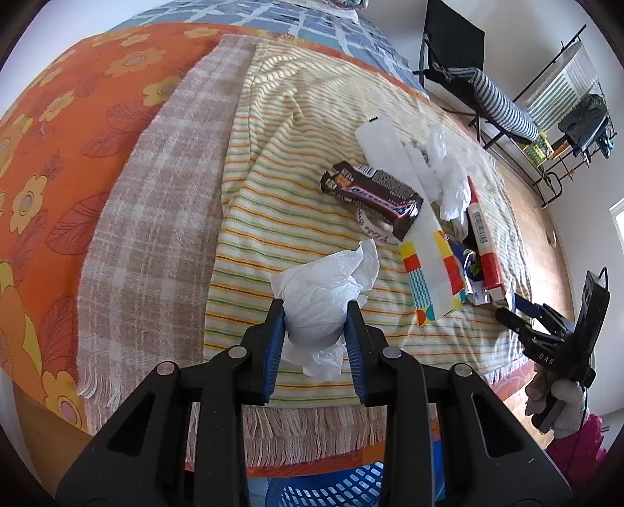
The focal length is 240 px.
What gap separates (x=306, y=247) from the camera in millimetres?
169

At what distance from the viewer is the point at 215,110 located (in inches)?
7.61

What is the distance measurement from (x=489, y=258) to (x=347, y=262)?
7.28 inches

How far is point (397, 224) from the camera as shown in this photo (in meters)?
0.169

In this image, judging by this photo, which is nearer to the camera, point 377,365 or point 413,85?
point 377,365

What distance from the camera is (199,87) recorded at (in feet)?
0.655

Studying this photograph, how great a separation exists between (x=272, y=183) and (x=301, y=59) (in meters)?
0.253

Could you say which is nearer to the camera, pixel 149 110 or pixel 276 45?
pixel 149 110

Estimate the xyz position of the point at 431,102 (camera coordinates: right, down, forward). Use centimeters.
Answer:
(29.7, -36.2, 47.2)

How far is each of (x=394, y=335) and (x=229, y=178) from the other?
173 mm

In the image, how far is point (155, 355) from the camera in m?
0.110

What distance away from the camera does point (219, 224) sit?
0.502ft

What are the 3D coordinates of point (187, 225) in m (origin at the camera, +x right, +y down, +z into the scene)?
(-0.084, -0.014, 0.145)

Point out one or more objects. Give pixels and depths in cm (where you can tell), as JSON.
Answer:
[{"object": "blue basket", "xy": [332, 491]}, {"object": "crumpled white tissue", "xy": [324, 285], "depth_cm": 11.9}, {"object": "colourful paper sleeve", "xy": [433, 269], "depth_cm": 16.4}, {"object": "brown candy bar wrapper", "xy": [371, 191], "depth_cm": 18.1}, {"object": "striped blanket", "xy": [273, 164], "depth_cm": 18.6}]

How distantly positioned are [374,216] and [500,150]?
7.791ft

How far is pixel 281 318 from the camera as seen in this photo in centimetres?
10.5

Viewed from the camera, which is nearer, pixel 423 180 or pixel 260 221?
pixel 260 221

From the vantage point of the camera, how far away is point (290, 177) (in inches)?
7.35
